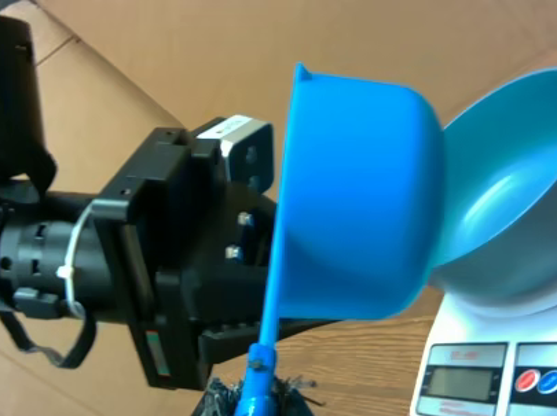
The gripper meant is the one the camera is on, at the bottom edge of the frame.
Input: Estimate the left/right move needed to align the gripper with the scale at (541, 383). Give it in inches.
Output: Right 6.3in.
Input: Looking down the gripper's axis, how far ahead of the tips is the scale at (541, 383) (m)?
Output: 0.131m.
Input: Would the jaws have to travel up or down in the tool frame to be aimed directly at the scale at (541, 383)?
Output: Down.
